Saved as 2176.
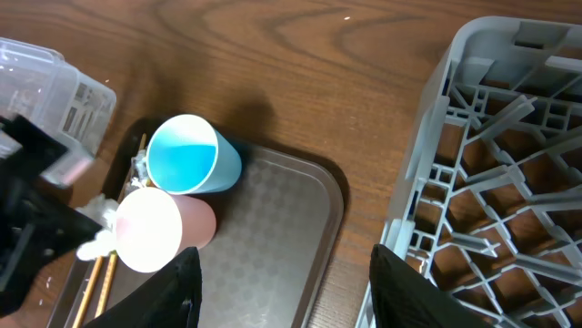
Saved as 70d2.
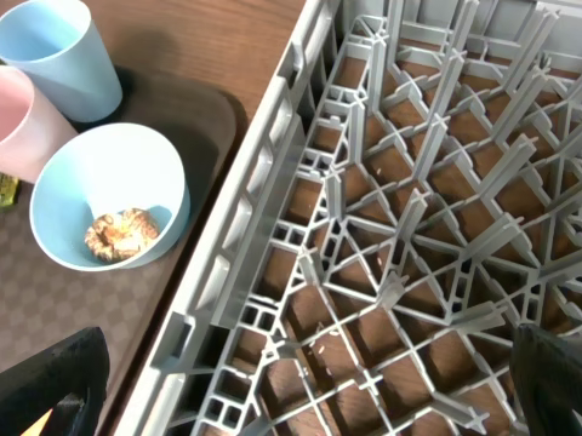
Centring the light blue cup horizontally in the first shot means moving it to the right.
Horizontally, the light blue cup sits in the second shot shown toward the left.
